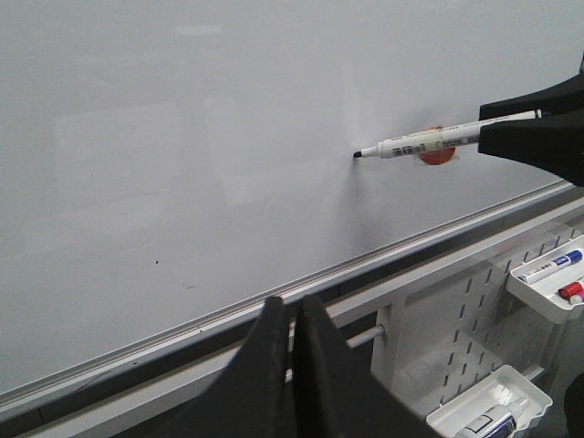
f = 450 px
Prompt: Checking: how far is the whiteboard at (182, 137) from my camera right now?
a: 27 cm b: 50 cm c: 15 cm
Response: a

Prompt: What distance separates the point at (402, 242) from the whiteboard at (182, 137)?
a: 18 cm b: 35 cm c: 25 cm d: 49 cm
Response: c

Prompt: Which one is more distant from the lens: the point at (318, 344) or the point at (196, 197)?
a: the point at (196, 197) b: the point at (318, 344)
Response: a

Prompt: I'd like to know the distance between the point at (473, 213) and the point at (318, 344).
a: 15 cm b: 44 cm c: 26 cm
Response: b

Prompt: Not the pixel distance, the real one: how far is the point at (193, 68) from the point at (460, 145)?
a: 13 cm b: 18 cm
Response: b

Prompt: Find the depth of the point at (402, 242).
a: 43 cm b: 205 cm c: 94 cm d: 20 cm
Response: a

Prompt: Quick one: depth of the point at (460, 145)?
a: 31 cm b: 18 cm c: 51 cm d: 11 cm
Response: a

